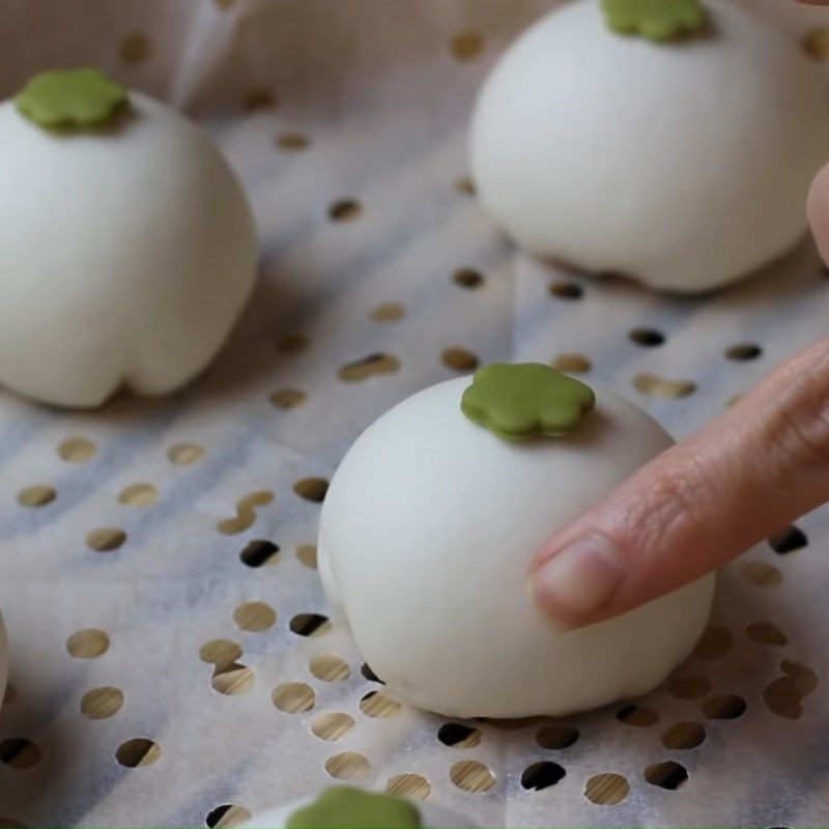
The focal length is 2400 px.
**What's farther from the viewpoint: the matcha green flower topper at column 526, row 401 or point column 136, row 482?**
point column 136, row 482

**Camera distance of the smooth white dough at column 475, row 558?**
about 34.9 cm

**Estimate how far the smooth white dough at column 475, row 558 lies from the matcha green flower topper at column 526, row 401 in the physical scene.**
about 2.5 cm

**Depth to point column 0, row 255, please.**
about 40.9 cm

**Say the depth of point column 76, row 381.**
about 41.7 cm

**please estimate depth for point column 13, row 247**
about 40.8 cm

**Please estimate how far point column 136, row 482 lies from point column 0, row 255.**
about 4.5 cm

